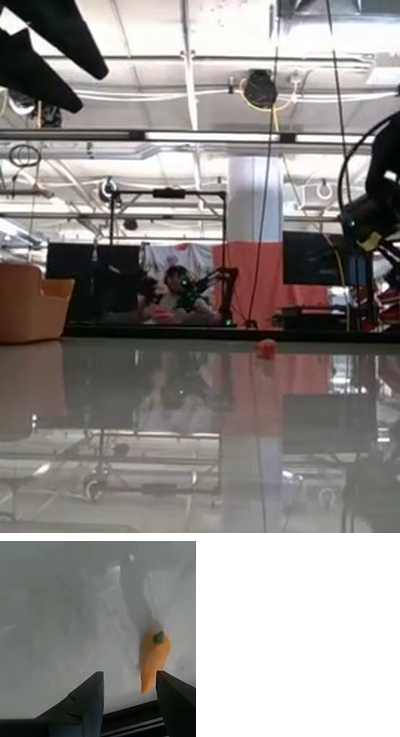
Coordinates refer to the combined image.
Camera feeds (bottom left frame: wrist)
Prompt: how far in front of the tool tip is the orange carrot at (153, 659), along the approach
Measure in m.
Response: Around 0.031 m forward.

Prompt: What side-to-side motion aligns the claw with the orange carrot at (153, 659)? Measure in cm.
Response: It's 2.2 cm right.

